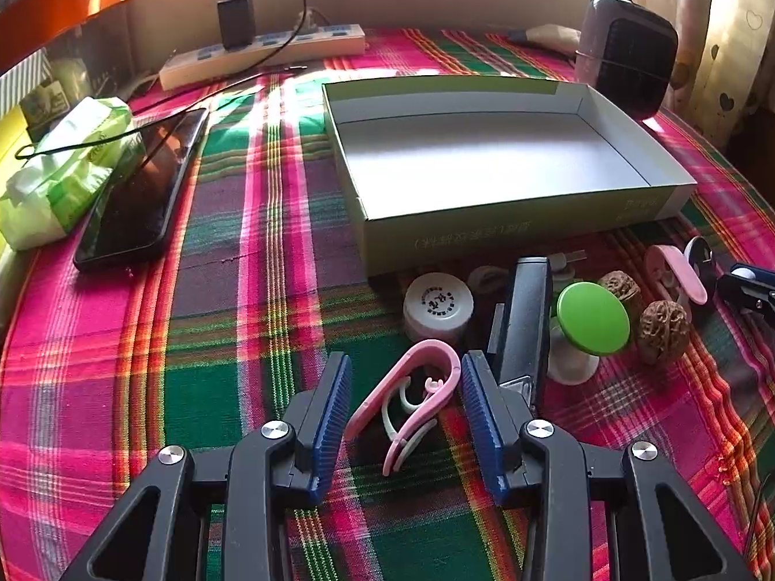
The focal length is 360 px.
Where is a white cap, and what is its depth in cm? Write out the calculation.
Position in the image: (439, 301)
Endpoints: (404, 304), (472, 312)
Size in pixels = √((472 - 404)² + (312 - 304)²) = 68 px
Actual size ≈ 2.7 cm
Distance = focal length · actual size / size in pixels = 360 · 2.7 / 68 = 14.3 cm
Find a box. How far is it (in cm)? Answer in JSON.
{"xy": [449, 165], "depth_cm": 22.3}
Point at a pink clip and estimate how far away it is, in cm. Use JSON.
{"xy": [671, 272], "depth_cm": 16.1}
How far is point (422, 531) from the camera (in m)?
0.10
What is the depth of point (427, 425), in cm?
11.5
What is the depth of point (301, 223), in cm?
18.5
